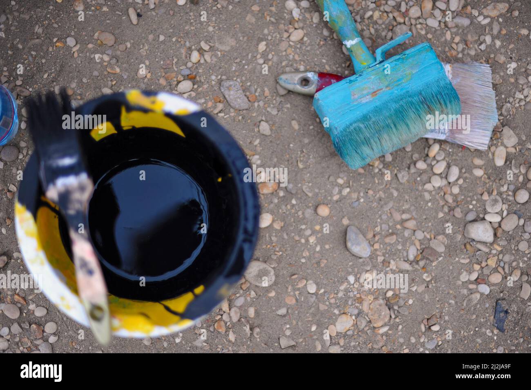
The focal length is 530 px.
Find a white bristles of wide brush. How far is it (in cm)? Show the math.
Position in the image: (470, 106)
Endpoints: (468, 146), (474, 62)
Span in the image = sqrt((474 - 468)^2 + (146 - 62)^2) = 84 px
Physical span: about 9.2 cm
Distance from the camera = focal length * physical span / span in the image = 530 * 9.2 / 84 = 58.0 cm
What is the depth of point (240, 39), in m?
0.595
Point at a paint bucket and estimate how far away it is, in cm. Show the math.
Position in the image: (148, 213)
Endpoints: (114, 334), (182, 99)
Span in the image = sqrt((182 - 114)^2 + (334 - 99)^2) = 245 px
Physical span: about 24.9 cm
Distance from the camera = focal length * physical span / span in the image = 530 * 24.9 / 245 = 53.9 cm
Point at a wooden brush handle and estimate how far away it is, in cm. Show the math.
Position in the image: (90, 286)
Endpoints: (70, 228), (105, 344)
Span in the image = sqrt((105 - 70)^2 + (344 - 228)^2) = 121 px
Physical span: about 10.9 cm
Distance from the camera = focal length * physical span / span in the image = 530 * 10.9 / 121 = 47.7 cm
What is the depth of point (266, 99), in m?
0.591
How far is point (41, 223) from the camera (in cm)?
49.4
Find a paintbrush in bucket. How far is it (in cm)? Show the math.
Position in the image: (70, 199)
Endpoints: (47, 93), (104, 344)
Span in the image = sqrt((104 - 47)^2 + (344 - 93)^2) = 257 px
Physical span: about 23.2 cm
Distance from the camera = focal length * physical span / span in the image = 530 * 23.2 / 257 = 47.8 cm
